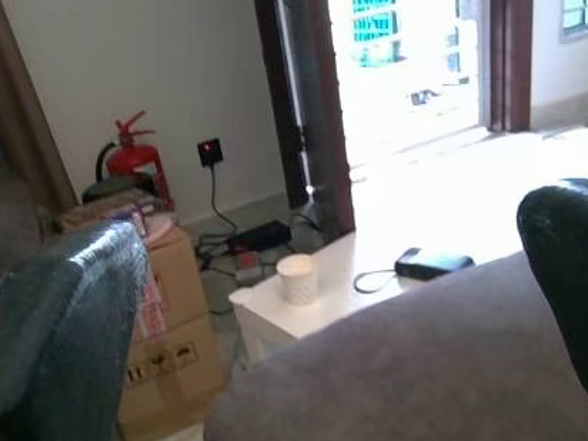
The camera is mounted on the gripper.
The camera's distance to point (318, 303) is greater than its distance to point (440, 280) by 37 cm.
The distance from the camera to point (328, 107) exceeds that to point (493, 351) by 61 cm.
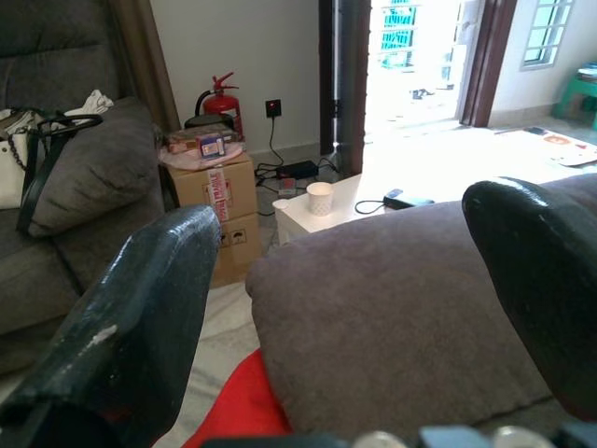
The distance from the camera to point (34, 144) exceeds that to point (368, 359) by 46 cm.
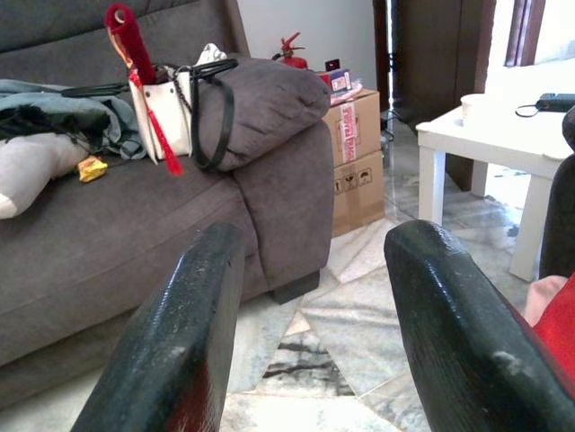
The distance from the camera to point (197, 206) exceeds that to point (186, 265) by 64 cm.
